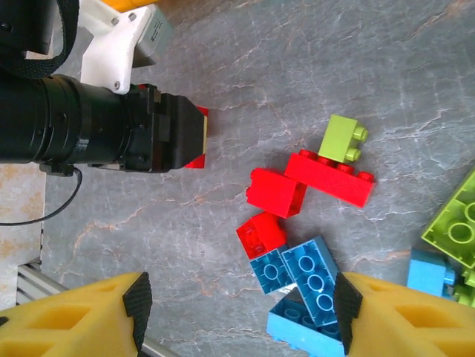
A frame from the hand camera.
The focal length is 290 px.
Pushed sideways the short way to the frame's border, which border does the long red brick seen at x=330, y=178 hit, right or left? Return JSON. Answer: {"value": "right"}
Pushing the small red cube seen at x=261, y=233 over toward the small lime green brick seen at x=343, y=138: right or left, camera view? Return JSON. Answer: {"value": "right"}
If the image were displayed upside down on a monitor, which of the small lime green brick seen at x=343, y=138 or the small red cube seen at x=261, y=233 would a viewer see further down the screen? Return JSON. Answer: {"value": "the small lime green brick"}
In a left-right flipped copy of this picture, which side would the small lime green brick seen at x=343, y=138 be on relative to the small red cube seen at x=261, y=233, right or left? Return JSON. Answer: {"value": "left"}
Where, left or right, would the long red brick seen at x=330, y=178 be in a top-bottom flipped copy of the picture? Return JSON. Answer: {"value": "right"}
